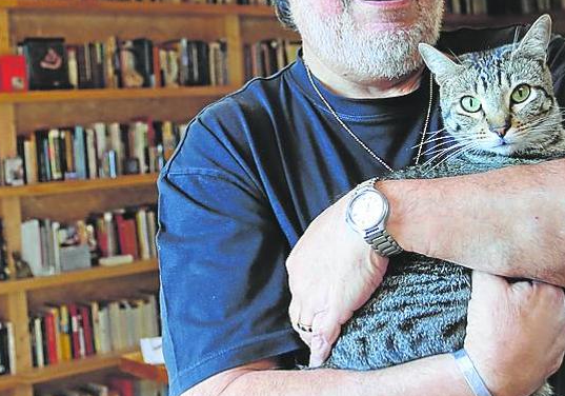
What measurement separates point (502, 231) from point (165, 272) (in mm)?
331

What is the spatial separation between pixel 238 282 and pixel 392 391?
18 centimetres

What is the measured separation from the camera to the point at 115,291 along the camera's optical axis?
4998mm

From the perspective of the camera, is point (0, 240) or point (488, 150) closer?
point (488, 150)

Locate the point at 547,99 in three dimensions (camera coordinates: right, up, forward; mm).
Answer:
(287, 106, 1080)

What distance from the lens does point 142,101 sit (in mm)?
5124

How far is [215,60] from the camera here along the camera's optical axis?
16.9ft

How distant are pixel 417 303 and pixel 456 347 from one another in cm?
5

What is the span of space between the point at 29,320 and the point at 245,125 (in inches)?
149

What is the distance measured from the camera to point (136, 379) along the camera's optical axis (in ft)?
15.9

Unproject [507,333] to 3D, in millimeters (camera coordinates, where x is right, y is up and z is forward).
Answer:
(188, -113, 834)

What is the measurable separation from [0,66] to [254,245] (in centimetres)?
371

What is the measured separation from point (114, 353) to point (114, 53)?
144cm

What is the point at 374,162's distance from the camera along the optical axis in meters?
1.03

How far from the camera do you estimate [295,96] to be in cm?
109

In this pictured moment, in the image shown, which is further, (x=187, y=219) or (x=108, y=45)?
(x=108, y=45)

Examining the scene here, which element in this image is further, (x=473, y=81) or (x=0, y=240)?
(x=0, y=240)

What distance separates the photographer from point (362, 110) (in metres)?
1.05

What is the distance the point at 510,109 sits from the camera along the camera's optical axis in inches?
41.6

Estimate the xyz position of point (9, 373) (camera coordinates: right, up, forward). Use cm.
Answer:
(-123, -79, 448)

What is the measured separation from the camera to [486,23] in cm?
661
